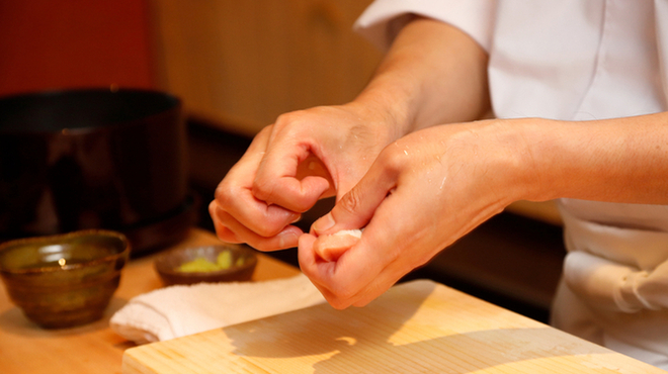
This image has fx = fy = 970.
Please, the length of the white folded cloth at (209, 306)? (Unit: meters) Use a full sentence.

The longest visible dimension of the white folded cloth at (209, 306) is 0.193 metres.

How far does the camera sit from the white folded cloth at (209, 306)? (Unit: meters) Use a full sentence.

From where the picture was taken, the white folded cloth at (209, 306) is about 0.903 metres away.

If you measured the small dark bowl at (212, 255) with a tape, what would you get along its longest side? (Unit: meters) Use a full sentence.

End to end, the small dark bowl at (212, 255) spans about 0.104 metres.

